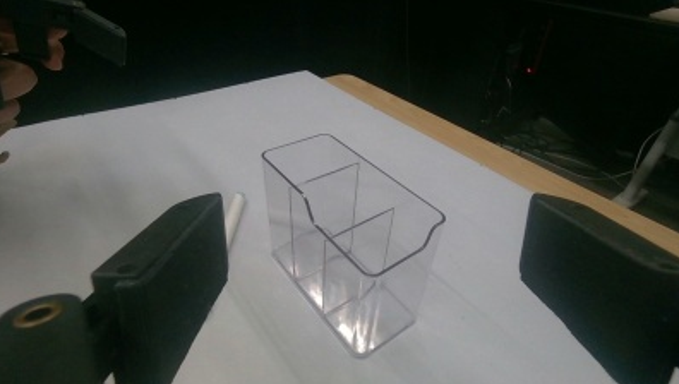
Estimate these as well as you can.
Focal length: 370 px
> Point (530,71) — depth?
1.995 metres, roughly.
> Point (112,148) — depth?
0.448 metres, roughly.
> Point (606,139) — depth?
1.702 metres, roughly.
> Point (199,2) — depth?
0.900 metres, roughly.
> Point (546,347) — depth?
0.270 metres, roughly.
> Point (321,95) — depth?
0.620 metres, roughly.
